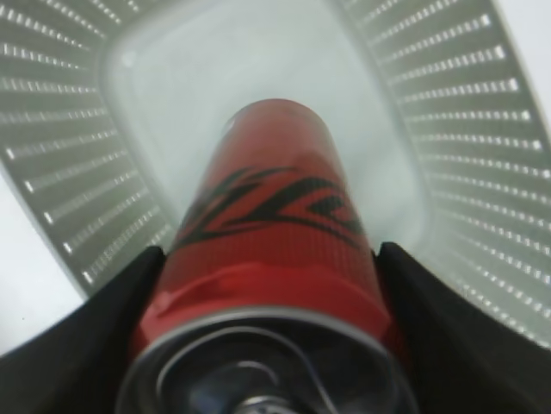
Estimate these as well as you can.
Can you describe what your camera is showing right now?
I see a red can with black markings close to the camera, with dark gripper fingers on either side of it. Below it is a pale basket with rows of slots in its sides, resting on a white surface. The picture is a bit blurry.
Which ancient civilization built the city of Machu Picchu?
Machu Picchu was built by the Inca.
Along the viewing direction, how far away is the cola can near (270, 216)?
8.6 centimeters
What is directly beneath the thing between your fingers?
A pale slotted basket
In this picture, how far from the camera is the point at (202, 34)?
20.4 centimeters
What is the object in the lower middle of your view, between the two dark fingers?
A red drink can
